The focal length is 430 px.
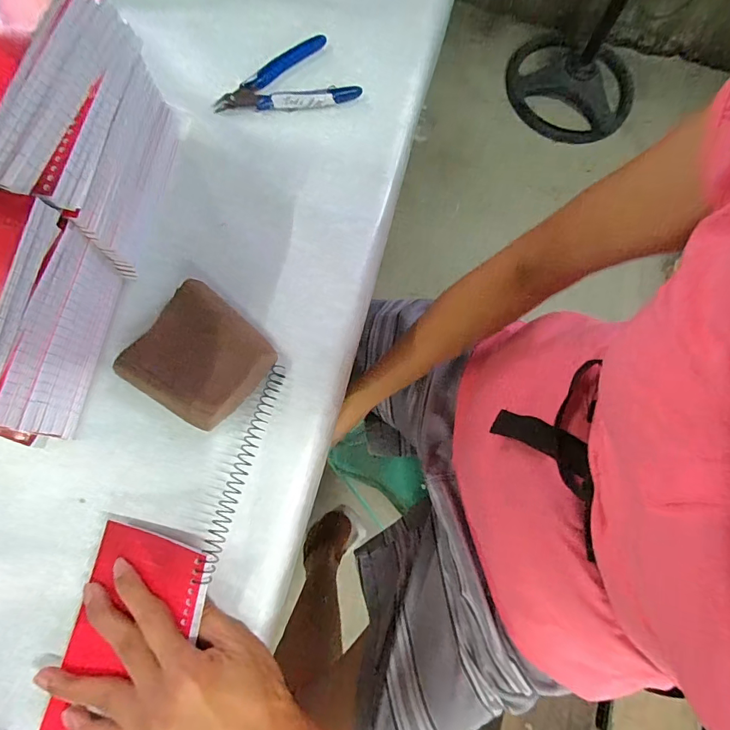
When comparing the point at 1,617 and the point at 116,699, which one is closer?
the point at 116,699

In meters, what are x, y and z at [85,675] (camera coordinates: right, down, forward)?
(-0.176, 0.196, 0.269)

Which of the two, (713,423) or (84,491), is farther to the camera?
(84,491)

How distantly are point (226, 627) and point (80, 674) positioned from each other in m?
0.095

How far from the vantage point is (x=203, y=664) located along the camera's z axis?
0.814ft

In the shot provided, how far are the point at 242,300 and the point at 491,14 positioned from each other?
57.95 inches

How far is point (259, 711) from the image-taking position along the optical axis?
25.2 centimetres

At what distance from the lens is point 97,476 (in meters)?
0.309

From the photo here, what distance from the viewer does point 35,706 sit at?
272 mm

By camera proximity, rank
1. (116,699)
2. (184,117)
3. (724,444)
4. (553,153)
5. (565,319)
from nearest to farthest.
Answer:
(724,444) < (116,699) < (184,117) < (565,319) < (553,153)

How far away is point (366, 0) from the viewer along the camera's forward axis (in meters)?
0.421

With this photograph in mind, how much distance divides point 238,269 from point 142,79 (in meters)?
0.144

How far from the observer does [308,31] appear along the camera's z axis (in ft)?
1.319

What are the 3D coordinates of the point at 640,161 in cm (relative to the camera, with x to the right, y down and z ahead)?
(17.7, -13.1, 27.4)

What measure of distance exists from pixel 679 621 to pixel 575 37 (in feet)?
6.118

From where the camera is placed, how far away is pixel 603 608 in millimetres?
308

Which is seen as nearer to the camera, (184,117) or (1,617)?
(1,617)

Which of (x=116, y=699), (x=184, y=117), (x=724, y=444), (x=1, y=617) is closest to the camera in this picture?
(x=724, y=444)

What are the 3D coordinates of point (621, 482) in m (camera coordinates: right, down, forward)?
(0.153, 0.070, 0.255)

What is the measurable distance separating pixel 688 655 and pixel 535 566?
13.9 cm

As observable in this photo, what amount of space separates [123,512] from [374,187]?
321 mm

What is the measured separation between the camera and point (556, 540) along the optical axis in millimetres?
321

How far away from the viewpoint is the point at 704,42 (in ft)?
4.965
